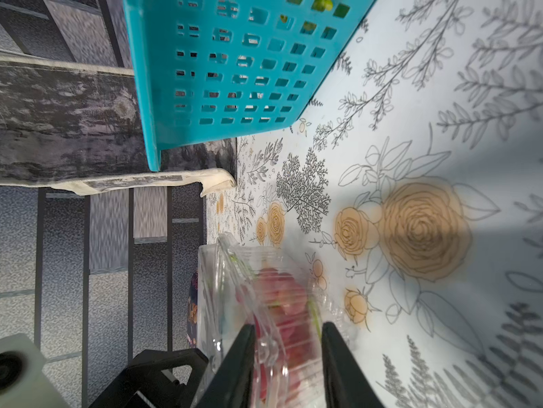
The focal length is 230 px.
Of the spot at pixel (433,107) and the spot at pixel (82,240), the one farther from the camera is the spot at pixel (82,240).
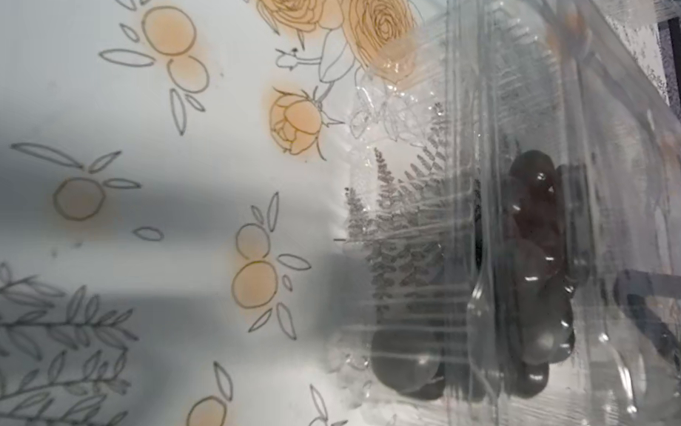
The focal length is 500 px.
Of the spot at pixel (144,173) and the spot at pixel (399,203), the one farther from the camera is the spot at pixel (399,203).
